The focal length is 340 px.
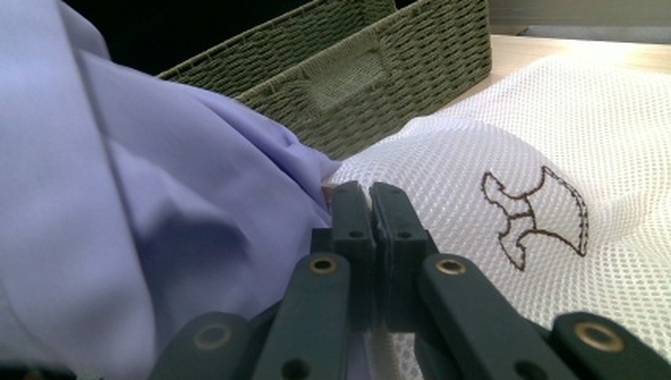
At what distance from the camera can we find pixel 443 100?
39.3cm

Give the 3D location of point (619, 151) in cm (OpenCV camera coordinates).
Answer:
(21.9, -3.0, 26.1)

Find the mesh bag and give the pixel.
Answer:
[491, 159]

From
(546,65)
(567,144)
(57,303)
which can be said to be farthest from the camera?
(546,65)

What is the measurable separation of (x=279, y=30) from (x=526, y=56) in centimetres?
34.8

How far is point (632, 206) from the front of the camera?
223mm

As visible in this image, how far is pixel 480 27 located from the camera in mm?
382

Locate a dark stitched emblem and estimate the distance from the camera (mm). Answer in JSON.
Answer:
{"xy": [538, 209], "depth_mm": 186}

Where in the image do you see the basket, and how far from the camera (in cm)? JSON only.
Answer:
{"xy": [356, 64], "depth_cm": 34.5}

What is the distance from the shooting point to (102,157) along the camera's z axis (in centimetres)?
8.2

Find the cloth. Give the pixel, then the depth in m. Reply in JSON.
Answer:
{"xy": [119, 197], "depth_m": 0.083}

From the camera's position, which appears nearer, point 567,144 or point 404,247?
point 404,247

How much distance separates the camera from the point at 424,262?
0.074m

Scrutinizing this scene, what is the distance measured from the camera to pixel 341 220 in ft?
0.296

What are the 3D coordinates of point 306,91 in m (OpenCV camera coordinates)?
(-0.026, -0.093, 0.319)

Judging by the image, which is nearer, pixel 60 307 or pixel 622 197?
pixel 60 307

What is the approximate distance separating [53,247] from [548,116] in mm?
365

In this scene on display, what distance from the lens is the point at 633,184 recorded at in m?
0.236

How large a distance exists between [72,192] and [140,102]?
0.094ft

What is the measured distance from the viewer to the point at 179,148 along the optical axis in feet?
0.312

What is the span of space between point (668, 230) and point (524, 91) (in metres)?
0.196
